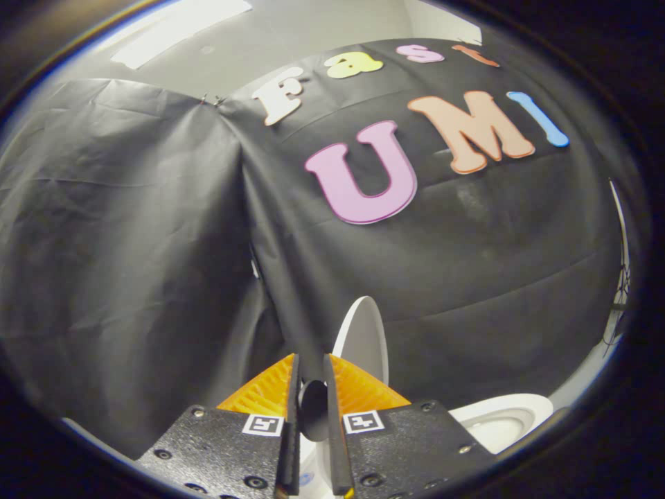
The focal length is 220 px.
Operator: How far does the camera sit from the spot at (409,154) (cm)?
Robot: 54.3 cm
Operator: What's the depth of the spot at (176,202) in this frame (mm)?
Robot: 503 mm
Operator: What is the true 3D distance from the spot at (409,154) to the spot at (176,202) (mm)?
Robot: 668 mm
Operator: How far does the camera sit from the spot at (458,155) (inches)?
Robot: 18.9 in
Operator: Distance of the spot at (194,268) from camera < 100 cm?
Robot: Yes
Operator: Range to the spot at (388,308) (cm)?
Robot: 54.4 cm
